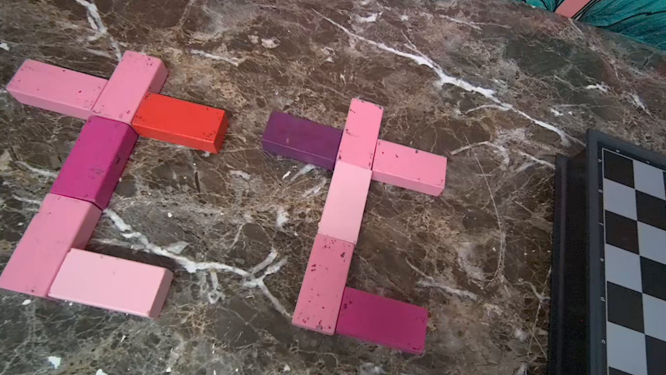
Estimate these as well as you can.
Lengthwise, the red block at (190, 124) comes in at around 66mm.
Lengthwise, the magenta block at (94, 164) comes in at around 58mm.
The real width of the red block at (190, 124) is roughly 32mm.
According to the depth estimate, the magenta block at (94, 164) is 222mm from the camera.
